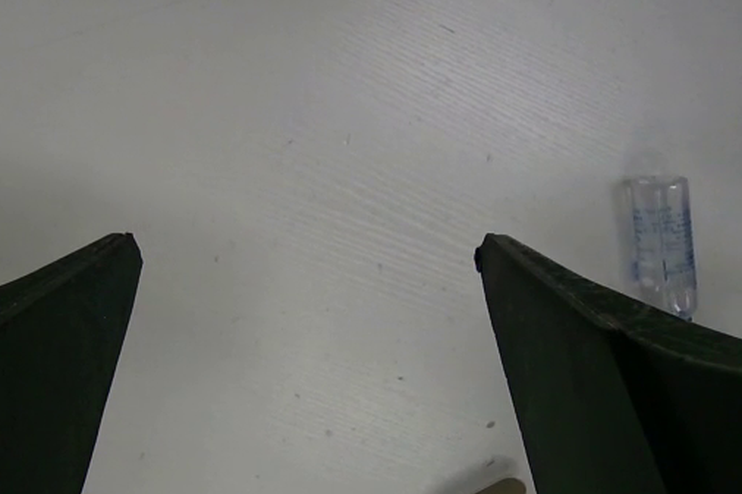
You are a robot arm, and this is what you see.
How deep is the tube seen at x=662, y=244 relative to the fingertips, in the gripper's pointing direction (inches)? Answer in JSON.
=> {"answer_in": 4.3}
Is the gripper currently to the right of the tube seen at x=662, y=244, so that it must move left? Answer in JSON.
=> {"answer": false}
